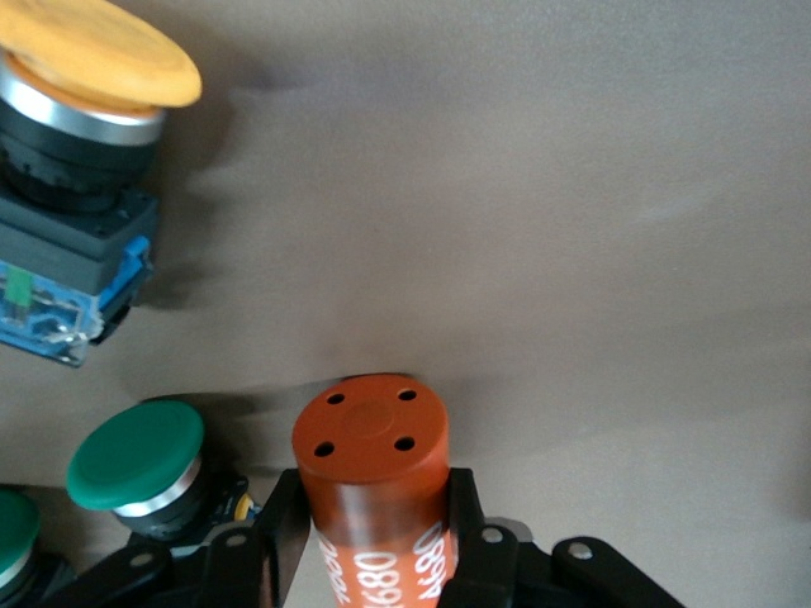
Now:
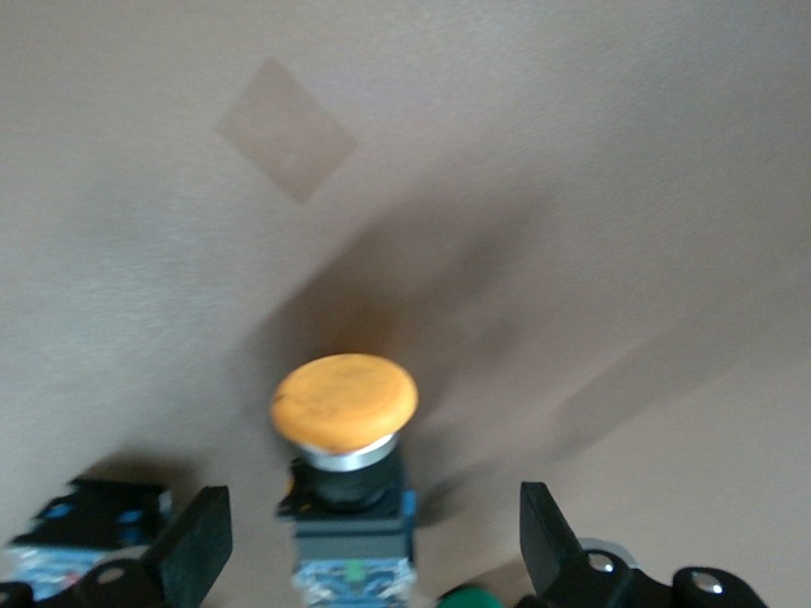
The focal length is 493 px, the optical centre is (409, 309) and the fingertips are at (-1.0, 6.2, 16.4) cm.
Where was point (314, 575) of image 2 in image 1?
out of view
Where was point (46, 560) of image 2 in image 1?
out of view
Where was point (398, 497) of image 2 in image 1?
[120, 224]
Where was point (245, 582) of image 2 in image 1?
out of view
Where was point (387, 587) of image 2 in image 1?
[61, 331]
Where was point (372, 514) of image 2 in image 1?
[73, 220]
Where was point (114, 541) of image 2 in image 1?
out of view
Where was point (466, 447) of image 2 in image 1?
[242, 233]
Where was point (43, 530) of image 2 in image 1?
out of view
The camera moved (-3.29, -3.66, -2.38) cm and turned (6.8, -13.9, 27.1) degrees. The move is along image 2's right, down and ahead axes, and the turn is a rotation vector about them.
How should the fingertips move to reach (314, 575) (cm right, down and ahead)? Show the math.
Same point in image 1: out of view, so can't triangulate
Estimated depth ≈ 15.0 cm
Right of the camera = (x − centre x) × depth ÷ focal length = (314 − 409) × 15.0 ÷ 493 = -2.9 cm
Down from the camera = (y − centre y) × depth ÷ focal length = (575 − 309) × 15.0 ÷ 493 = 8.1 cm
From the fingertips = (right, down, depth) − fingertips = (-2.9, 8.1, 15.0) − (-1.0, 6.2, 16.4) = (-1.9, 1.9, -1.4) cm
Between the fingers? maybe
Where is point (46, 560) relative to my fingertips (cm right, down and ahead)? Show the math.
Same point in image 1: out of view, so can't triangulate
Estimated depth ≈ 14.5 cm
Right of the camera ≈ -10.8 cm
Down from the camera ≈ 7.5 cm
From the fingertips = (right, down, depth) − fingertips = (-10.8, 7.5, 14.5) − (-1.0, 6.2, 16.4) = (-9.8, 1.3, -1.9) cm
Between the fingers? no
